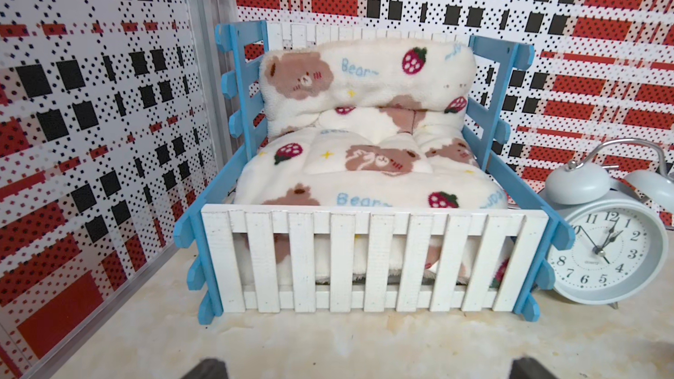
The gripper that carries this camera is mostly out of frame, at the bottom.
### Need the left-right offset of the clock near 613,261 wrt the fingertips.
236 mm to the right

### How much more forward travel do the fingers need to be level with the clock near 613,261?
171 mm

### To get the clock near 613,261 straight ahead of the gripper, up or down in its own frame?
down

